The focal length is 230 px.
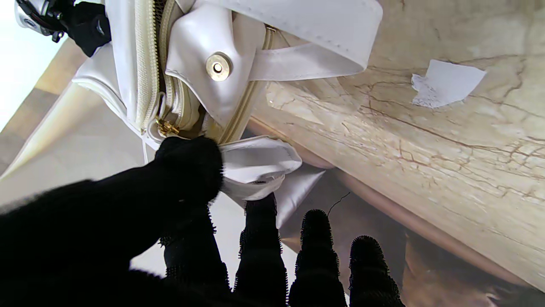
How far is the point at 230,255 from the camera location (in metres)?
0.562

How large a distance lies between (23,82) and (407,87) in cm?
133.0

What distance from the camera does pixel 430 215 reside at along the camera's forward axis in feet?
1.373

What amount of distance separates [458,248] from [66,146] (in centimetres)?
122.8

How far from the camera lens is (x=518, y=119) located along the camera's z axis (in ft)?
0.383

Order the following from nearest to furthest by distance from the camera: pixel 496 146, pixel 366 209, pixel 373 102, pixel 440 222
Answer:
pixel 496 146 < pixel 373 102 < pixel 440 222 < pixel 366 209

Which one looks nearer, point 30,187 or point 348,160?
point 348,160

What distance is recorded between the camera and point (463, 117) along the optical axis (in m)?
0.141

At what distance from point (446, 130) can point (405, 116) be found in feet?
0.093

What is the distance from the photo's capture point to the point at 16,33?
823 mm

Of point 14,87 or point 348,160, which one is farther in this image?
point 14,87

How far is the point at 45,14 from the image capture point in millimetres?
278

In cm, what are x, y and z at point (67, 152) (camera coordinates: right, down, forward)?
(-73.5, -3.2, 85.2)

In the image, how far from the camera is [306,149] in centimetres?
61.1

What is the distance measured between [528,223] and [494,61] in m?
0.207

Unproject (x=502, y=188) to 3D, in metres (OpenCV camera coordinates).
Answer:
(0.190, 0.022, 0.184)

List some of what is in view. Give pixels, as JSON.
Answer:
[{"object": "gold zipper slider", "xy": [167, 126]}, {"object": "gold snap button", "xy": [218, 68]}]

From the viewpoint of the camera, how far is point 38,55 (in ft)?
2.904
